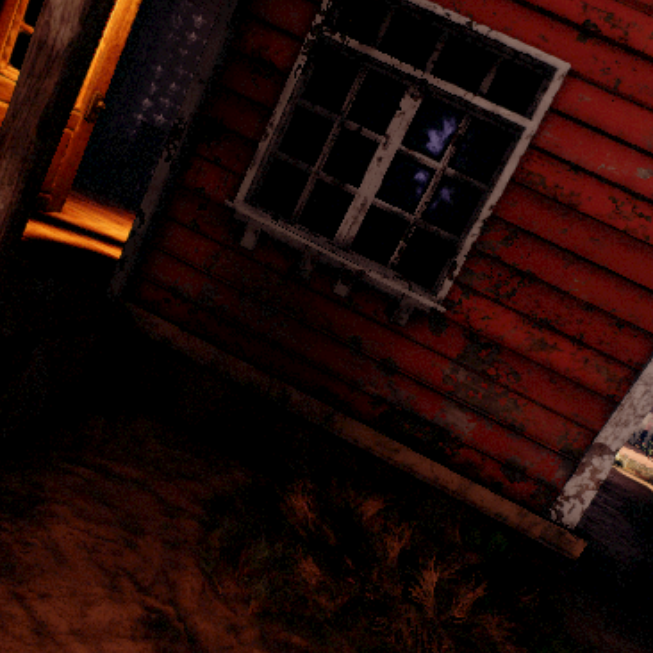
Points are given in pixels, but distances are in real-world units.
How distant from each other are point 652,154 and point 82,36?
9.71 ft

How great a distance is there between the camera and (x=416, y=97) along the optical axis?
3.43 metres

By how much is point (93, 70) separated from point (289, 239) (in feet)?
9.27

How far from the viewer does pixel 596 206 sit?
132 inches

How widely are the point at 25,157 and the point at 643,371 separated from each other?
330cm

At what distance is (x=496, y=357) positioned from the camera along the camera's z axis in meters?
3.51

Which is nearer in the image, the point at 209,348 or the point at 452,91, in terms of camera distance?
the point at 452,91

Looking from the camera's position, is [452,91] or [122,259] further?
[122,259]

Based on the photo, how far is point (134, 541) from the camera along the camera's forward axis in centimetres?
258

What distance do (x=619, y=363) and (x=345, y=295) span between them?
165 centimetres

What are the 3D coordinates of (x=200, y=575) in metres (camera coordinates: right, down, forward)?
(-0.58, 1.15, 2.55)

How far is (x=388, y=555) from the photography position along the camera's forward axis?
292 cm

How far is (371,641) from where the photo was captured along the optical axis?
108 inches

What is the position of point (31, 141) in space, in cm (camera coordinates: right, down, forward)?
(-93, -58, 177)

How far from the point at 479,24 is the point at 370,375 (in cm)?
208

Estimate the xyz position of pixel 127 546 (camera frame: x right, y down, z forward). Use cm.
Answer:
(-91, 101, 251)

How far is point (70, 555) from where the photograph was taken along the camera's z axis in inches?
91.0

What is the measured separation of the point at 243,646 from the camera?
7.52 feet

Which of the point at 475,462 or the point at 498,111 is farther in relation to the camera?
the point at 475,462

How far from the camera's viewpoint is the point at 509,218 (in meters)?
3.40

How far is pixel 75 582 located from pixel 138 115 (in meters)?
11.2
